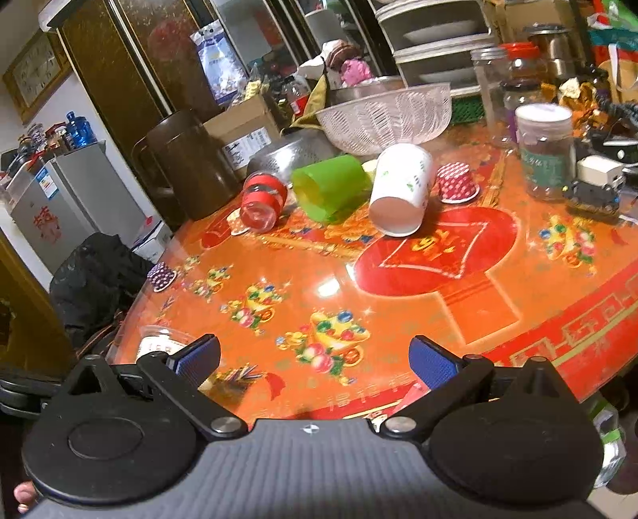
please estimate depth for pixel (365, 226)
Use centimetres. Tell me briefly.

Pixel (365, 226) sits about 32.4 cm away.

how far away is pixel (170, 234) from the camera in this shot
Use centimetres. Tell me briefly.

Depth: 131.2 cm.

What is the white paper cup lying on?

The orange patterned tablecloth

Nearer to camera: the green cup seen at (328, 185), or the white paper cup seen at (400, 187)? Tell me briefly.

That's the white paper cup.

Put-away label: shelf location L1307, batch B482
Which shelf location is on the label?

The shelf location is L1307.

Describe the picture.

A black gripper faces a cluttered table with a shiny orange patterned cover, holding cups, a basket, jars and a pitcher, with cabinets behind it.

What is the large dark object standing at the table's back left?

It is a dark brown pitcher with a handle.

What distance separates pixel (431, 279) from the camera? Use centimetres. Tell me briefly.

About 22.5 cm.

